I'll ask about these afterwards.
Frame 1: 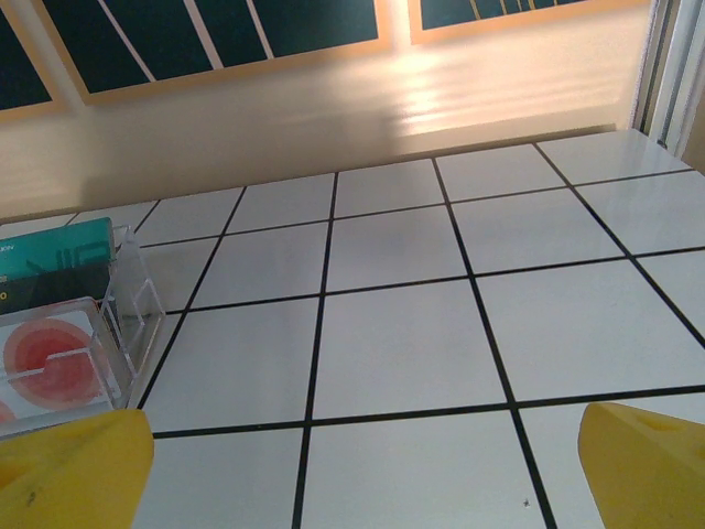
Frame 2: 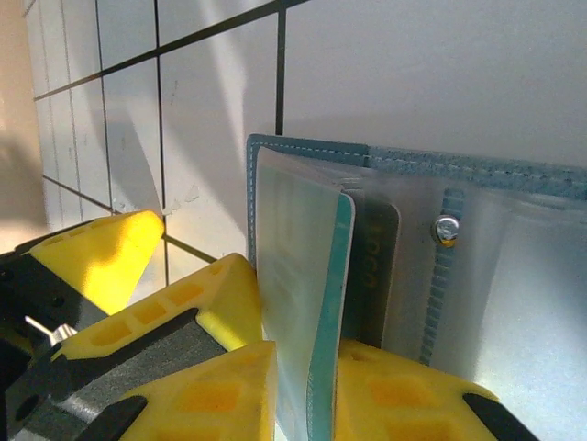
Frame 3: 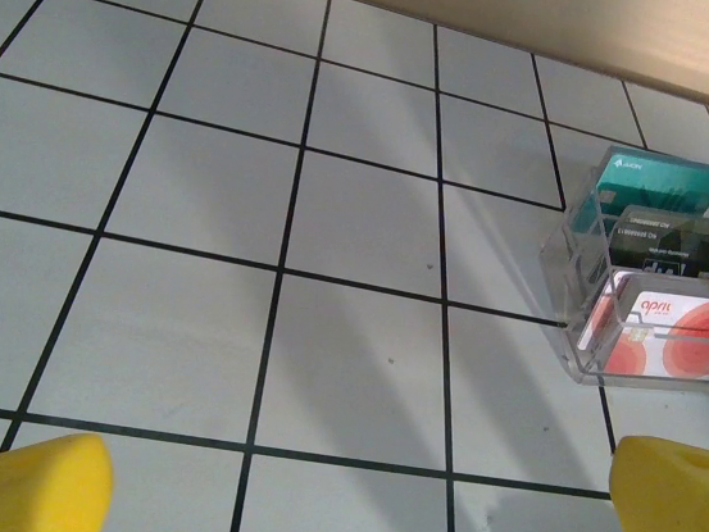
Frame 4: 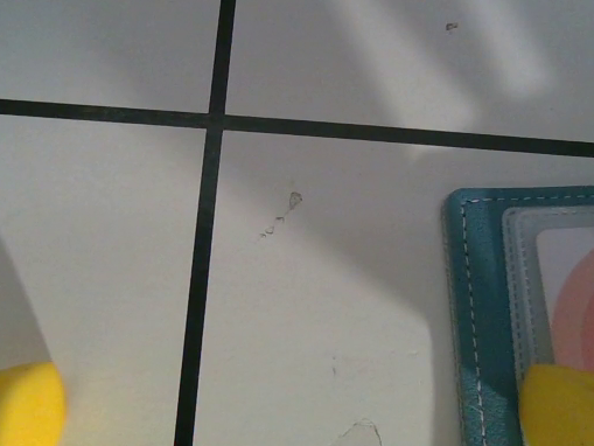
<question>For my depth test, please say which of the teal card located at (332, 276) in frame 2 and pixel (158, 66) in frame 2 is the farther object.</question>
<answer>pixel (158, 66) in frame 2</answer>
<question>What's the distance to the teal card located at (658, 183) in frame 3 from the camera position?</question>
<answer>12.2 inches</answer>
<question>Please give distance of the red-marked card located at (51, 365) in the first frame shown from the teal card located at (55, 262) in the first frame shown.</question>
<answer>3.3 inches</answer>
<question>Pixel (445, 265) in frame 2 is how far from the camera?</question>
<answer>3.3 inches</answer>
